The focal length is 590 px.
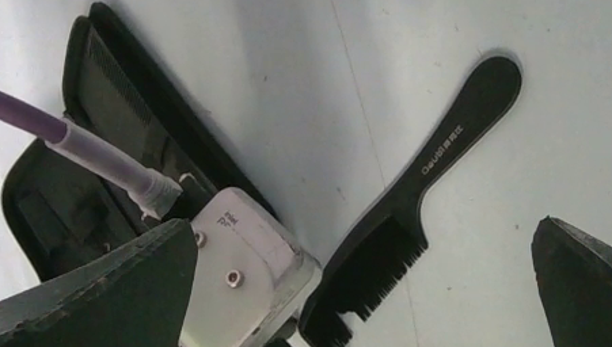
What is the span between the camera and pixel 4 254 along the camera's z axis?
0.699m

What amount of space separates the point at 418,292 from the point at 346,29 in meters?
0.130

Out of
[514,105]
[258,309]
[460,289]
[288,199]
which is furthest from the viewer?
[288,199]

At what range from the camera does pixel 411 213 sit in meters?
0.269

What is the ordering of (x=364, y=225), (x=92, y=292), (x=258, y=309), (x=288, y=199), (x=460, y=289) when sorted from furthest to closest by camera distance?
(x=288, y=199) > (x=364, y=225) > (x=460, y=289) > (x=258, y=309) > (x=92, y=292)

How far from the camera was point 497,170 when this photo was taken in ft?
0.766

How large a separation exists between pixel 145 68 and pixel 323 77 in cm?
14.9

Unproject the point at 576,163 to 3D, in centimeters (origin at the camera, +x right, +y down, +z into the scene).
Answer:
(10.1, -0.4, 20.9)

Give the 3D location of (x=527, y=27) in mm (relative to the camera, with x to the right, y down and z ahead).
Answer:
(83, -55, 210)

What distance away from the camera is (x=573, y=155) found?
209 mm

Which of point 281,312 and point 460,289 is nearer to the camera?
point 281,312

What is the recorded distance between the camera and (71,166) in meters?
0.473

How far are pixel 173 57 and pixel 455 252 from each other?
0.718 ft

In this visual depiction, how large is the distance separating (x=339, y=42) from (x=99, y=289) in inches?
7.89

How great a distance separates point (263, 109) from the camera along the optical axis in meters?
0.326

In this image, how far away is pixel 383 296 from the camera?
29.5 centimetres

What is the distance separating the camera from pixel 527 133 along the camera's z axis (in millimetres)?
220

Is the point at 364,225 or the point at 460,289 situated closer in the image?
the point at 460,289

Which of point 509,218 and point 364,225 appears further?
point 364,225

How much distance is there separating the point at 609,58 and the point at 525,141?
0.045 meters

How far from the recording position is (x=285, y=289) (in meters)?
0.186

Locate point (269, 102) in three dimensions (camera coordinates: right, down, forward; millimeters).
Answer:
(-19, -39, 322)

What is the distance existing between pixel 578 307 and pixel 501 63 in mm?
130
